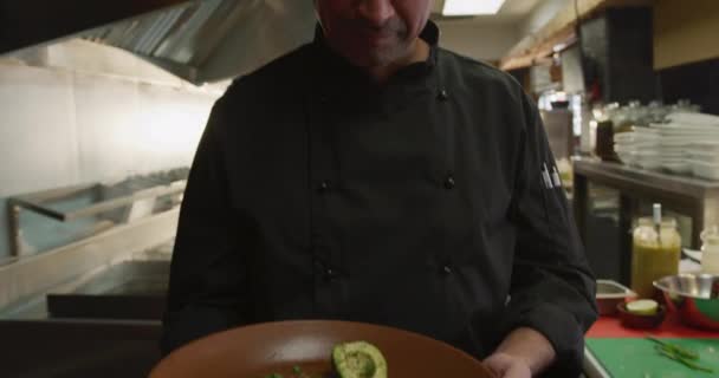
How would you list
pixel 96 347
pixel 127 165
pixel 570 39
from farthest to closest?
pixel 570 39 → pixel 127 165 → pixel 96 347

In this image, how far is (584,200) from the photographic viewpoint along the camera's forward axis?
480cm

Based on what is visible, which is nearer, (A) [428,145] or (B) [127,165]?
(A) [428,145]

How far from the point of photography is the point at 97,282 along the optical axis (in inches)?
87.4

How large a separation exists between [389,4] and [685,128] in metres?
2.42

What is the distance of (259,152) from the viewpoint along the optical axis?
3.92 feet

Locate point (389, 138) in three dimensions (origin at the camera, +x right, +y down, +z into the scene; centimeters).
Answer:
(6, -9, 121)

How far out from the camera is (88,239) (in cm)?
232

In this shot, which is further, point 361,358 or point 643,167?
point 643,167

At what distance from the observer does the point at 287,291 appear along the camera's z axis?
1.16m

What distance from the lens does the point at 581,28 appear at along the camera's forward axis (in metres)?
5.38

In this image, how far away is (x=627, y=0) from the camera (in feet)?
15.1

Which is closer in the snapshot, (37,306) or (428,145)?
(428,145)

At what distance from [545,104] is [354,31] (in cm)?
1171

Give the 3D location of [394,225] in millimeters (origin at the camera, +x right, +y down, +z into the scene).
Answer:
(63, 65, 1159)

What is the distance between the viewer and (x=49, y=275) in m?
2.07

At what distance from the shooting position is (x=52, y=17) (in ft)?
4.94

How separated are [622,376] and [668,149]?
188cm

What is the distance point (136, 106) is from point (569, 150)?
5.92 meters

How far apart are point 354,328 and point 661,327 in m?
1.40

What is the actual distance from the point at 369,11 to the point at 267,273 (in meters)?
0.49

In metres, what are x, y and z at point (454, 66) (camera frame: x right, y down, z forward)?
(0.19, -0.25, 1.30)

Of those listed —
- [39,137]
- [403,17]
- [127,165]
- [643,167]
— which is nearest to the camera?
[403,17]
